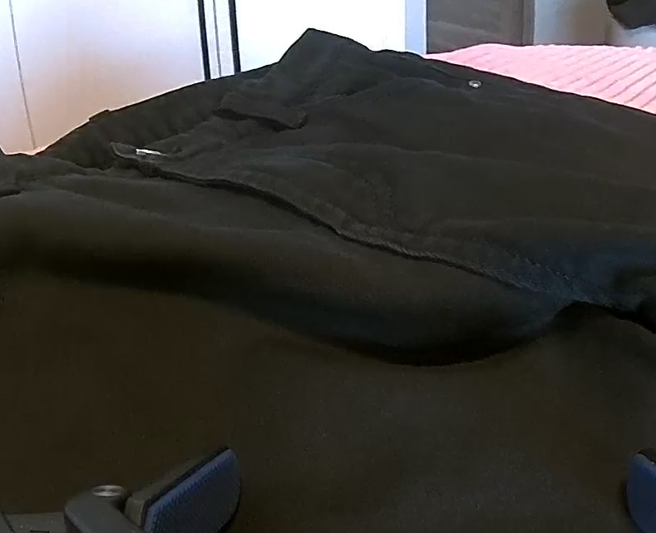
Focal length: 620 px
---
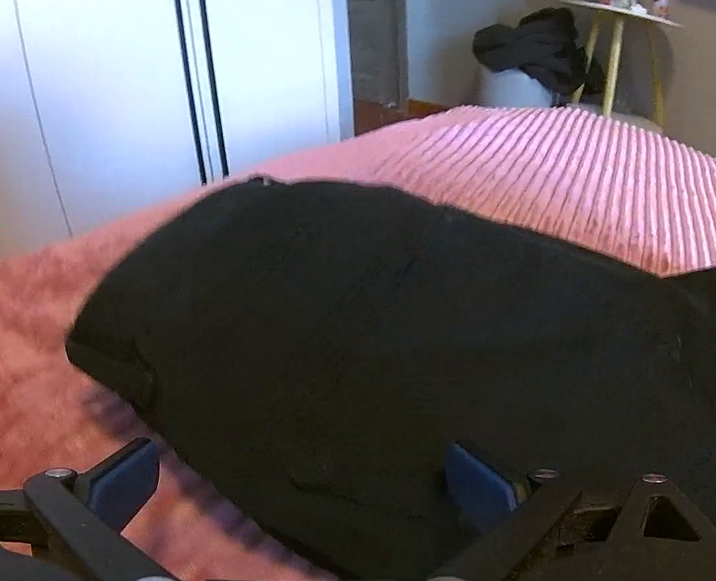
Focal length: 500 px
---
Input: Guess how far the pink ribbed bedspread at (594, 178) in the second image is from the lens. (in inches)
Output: The pink ribbed bedspread at (594, 178) in the second image lies at roughly 18.0 inches from the camera.
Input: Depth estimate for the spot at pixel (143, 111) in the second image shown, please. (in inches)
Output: The photo places the spot at pixel (143, 111) in the second image shown at a depth of 44.6 inches.
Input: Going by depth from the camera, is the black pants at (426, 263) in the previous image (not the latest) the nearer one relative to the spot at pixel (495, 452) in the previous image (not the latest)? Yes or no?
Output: no
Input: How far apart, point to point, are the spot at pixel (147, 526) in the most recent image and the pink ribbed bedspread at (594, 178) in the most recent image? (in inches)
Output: The direct distance between the spot at pixel (147, 526) in the most recent image and the pink ribbed bedspread at (594, 178) in the most recent image works out to 19.1 inches.
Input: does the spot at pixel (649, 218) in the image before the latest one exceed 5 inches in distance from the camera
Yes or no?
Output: yes
